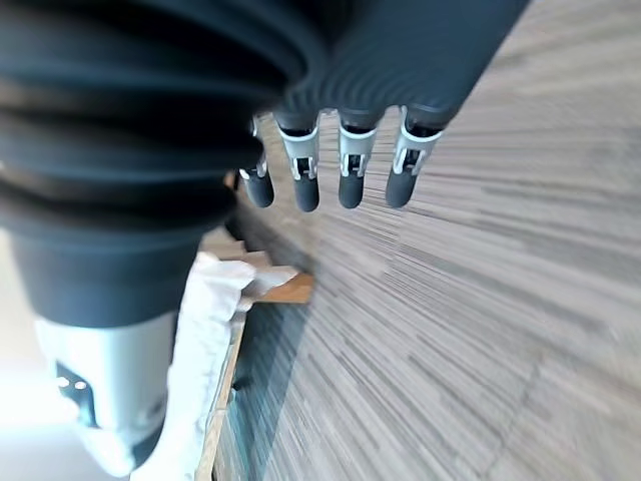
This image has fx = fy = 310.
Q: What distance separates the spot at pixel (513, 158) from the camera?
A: 663 mm.
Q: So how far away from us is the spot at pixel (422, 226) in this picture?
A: 843 mm.
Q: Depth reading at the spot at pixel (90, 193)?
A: 66 mm.
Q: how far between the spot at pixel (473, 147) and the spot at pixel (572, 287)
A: 367 mm.
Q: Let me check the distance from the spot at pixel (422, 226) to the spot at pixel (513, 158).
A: 251 mm.
